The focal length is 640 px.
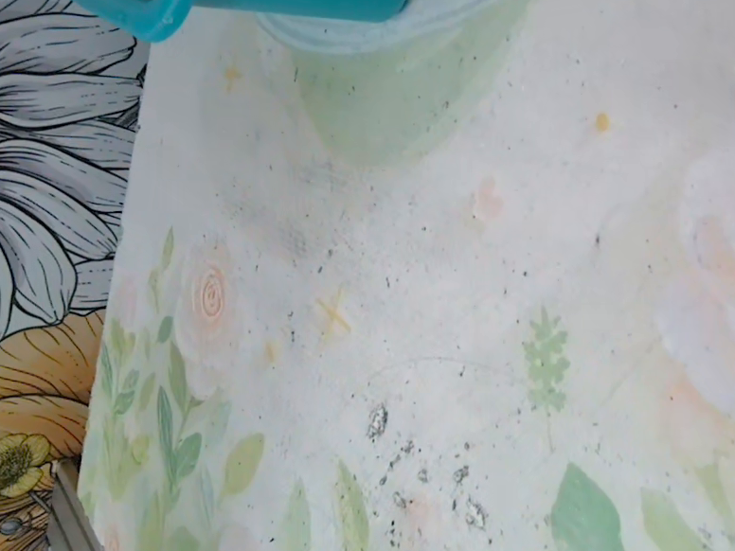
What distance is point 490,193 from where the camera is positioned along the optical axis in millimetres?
253

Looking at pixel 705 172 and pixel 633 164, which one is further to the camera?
pixel 633 164

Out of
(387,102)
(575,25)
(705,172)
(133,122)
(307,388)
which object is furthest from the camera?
(133,122)

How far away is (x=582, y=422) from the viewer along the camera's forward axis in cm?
21.3

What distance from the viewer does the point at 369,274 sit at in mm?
319

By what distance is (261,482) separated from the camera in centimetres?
39.5

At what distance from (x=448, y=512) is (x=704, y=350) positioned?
134 mm

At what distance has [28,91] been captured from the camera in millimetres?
594

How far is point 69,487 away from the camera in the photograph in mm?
679

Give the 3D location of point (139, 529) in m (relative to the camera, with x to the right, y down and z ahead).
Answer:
(-0.149, 0.167, 0.536)

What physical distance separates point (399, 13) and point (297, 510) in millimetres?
240

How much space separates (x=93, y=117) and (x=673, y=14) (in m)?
0.536

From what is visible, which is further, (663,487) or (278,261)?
(278,261)

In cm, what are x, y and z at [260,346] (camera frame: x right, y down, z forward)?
(-5.4, 3.7, 40.3)

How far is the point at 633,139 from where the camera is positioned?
0.197 m

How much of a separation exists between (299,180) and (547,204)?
17.9 centimetres

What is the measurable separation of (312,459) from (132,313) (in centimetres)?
26.4

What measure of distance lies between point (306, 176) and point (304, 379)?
0.100m

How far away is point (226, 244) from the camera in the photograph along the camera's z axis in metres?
0.442

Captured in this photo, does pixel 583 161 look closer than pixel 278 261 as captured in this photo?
Yes

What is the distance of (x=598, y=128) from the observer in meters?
0.210

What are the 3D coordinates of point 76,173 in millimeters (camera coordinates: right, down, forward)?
(-227, -82, 629)

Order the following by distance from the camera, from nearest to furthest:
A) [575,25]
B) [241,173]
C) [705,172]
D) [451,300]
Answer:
1. [705,172]
2. [575,25]
3. [451,300]
4. [241,173]
